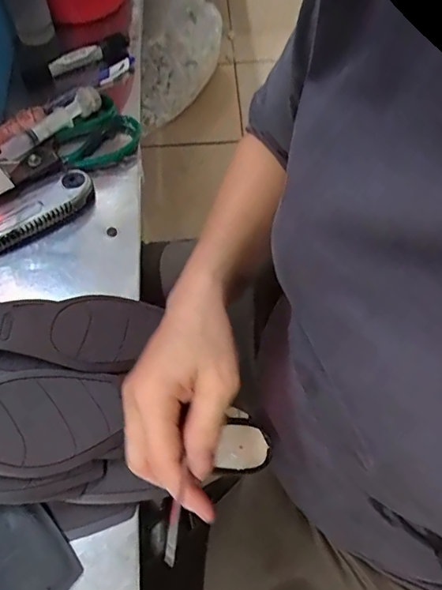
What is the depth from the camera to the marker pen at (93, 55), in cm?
57.6
